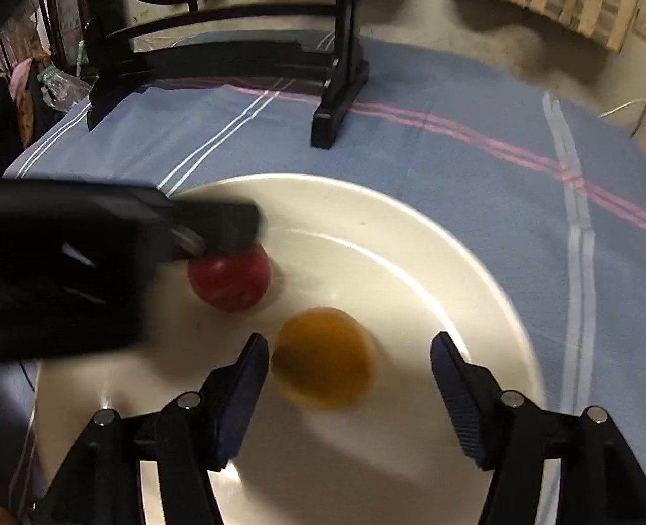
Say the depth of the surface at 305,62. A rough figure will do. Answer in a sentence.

The distance from the camera to the surface at 305,62 is 25 centimetres.

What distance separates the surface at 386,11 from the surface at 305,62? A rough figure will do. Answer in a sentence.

A straight line from the surface at 386,11 to the surface at 305,62 would be 67 centimetres long.

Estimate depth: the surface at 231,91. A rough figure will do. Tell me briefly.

The surface at 231,91 is at a depth of 30 centimetres.

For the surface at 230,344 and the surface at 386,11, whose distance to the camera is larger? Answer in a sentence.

Comparing the surface at 386,11 and the surface at 230,344, the more distant object is the surface at 386,11.

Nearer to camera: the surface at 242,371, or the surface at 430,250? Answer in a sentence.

Between the surface at 242,371 and the surface at 430,250, the lens is nearest to the surface at 242,371.

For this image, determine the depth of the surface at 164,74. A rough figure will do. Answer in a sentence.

Relative to the camera, the surface at 164,74 sits at a depth of 30 centimetres.

